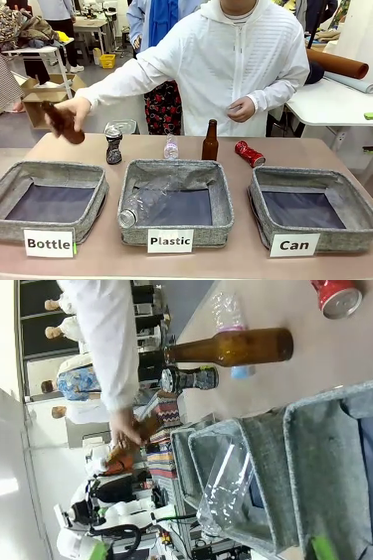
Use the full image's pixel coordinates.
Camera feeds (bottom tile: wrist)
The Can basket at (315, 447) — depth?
approximately 413 mm
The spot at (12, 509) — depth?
approximately 4395 mm
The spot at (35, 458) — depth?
approximately 6146 mm
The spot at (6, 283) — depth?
approximately 5742 mm
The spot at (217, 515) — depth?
approximately 742 mm
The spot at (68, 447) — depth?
approximately 6372 mm
